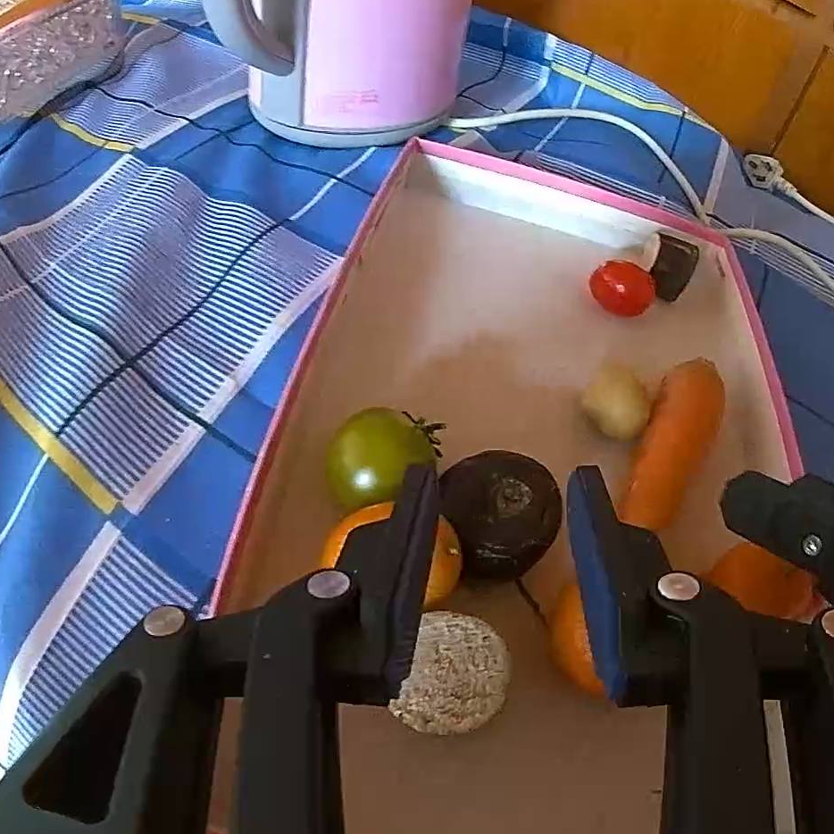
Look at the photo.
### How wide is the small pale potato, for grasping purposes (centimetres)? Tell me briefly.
Around 2.8cm, I'd say.

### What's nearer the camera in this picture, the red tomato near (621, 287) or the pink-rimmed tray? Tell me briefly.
Closer: the pink-rimmed tray

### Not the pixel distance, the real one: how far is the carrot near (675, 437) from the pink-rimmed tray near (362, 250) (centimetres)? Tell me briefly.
Around 14.4cm, point to point.

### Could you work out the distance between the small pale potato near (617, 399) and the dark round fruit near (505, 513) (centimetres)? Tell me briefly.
I'd say 7.2cm.

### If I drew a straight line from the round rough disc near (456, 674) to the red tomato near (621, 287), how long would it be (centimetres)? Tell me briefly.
~18.5cm

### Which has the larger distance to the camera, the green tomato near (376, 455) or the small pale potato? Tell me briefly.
the small pale potato

